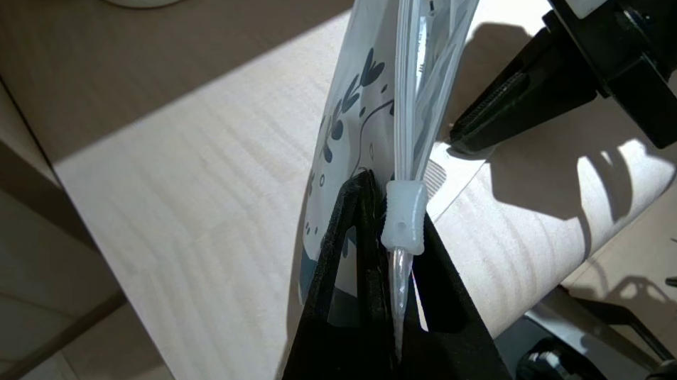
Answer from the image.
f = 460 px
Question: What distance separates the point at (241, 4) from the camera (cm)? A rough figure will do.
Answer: 29 cm

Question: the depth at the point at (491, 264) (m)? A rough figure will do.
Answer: 0.25 m

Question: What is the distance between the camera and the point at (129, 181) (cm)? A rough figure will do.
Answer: 24 cm

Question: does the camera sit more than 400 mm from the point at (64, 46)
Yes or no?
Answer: no

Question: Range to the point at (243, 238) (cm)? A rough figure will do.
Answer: 24 cm

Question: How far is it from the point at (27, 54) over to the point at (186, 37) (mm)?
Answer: 91 mm

